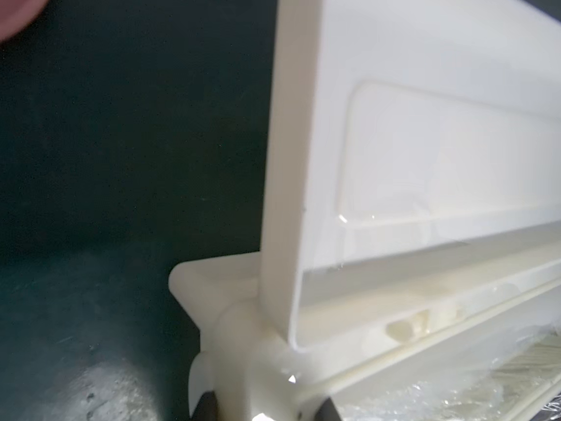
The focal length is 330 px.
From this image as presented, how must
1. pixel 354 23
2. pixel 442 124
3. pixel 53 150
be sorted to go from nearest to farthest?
1. pixel 354 23
2. pixel 442 124
3. pixel 53 150

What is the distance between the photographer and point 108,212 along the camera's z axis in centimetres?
11.9

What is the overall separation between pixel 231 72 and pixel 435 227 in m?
0.096

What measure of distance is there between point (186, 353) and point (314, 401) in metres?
0.081

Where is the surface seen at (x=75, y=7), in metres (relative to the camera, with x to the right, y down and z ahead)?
(-0.067, -0.062, 0.108)

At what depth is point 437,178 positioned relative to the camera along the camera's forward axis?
93 mm

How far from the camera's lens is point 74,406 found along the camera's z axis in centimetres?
11.7

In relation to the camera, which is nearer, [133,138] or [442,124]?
[442,124]

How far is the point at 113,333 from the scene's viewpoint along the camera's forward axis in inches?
4.81

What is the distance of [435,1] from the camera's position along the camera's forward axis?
0.079 m

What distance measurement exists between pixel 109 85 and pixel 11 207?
5.0 centimetres

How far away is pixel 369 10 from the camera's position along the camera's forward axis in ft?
0.219

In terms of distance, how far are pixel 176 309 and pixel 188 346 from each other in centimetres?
1.8

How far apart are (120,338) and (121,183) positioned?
5.7 cm

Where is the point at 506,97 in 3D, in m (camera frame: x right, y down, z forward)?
(0.066, -0.031, 0.103)

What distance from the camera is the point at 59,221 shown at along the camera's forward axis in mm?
111

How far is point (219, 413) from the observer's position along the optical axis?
7.4 centimetres

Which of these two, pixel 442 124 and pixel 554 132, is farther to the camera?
pixel 554 132

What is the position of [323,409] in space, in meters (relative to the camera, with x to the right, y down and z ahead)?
(0.010, 0.044, 0.076)

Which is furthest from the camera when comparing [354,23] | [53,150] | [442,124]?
[53,150]

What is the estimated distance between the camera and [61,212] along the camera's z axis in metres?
0.111

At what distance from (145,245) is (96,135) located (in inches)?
1.61

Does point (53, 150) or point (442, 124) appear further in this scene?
point (53, 150)
